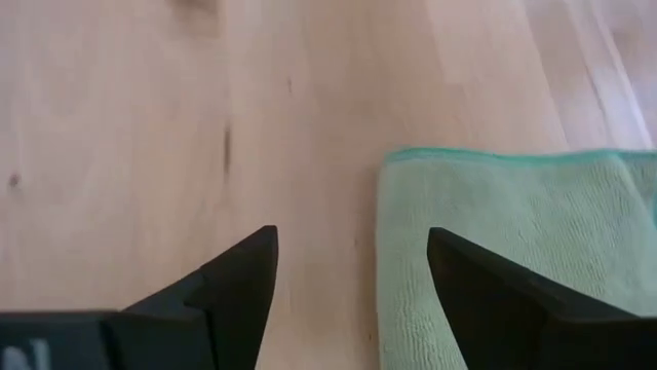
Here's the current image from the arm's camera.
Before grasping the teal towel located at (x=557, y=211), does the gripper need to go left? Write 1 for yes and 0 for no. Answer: 0
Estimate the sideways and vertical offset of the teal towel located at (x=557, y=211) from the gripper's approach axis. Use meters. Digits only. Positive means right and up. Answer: [0.142, -0.039]
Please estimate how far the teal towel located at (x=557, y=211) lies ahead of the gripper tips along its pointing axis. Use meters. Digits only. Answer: 0.104
